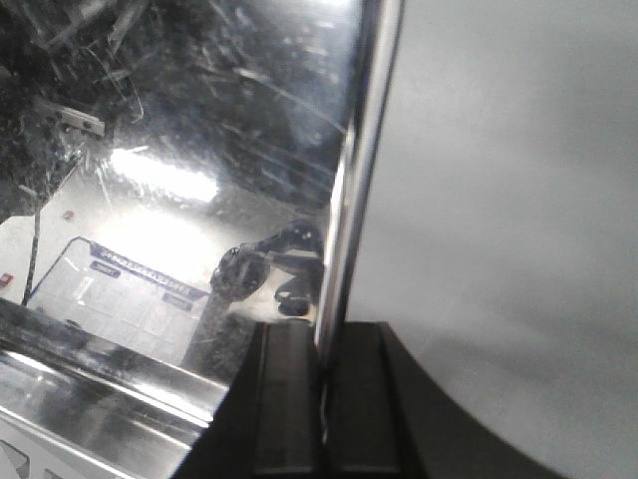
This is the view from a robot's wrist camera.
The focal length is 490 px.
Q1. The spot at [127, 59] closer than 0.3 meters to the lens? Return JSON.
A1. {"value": true}

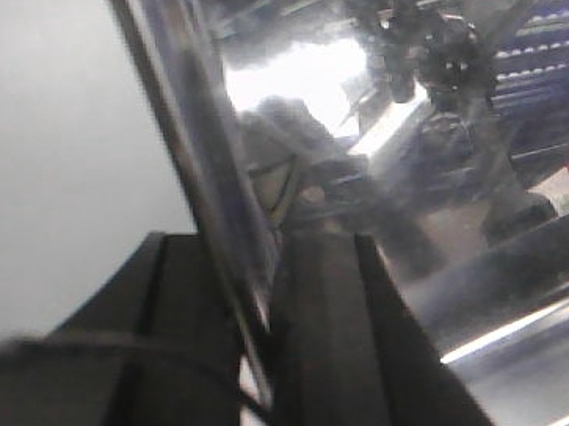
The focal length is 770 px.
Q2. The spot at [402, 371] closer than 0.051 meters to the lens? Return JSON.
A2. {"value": false}

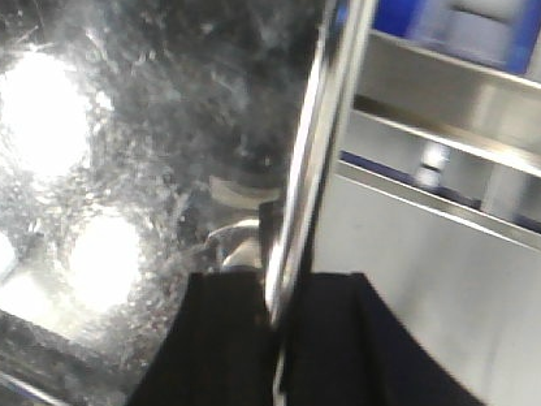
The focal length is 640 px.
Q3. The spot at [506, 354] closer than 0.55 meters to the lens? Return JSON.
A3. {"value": false}

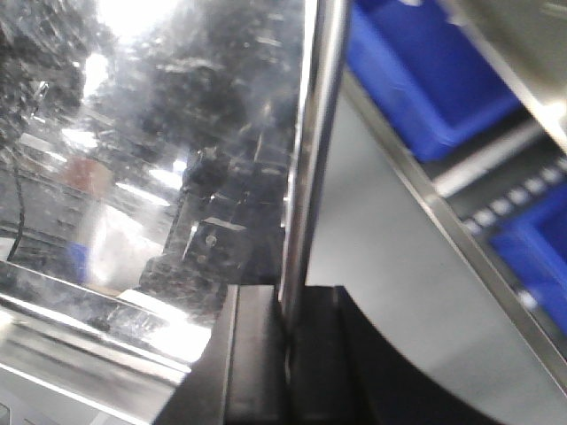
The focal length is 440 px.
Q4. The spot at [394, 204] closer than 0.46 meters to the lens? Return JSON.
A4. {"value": false}

